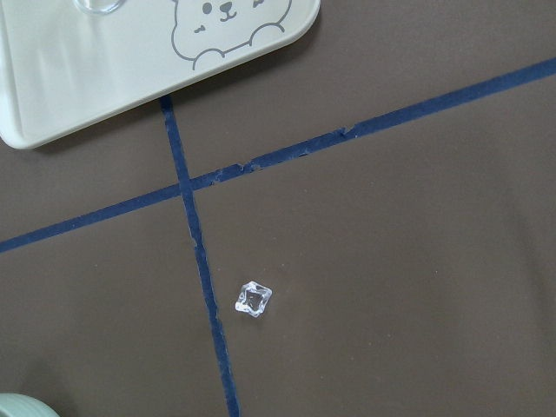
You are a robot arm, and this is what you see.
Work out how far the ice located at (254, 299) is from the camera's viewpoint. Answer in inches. roughly 11.7 in
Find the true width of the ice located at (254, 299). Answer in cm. roughly 2.1 cm
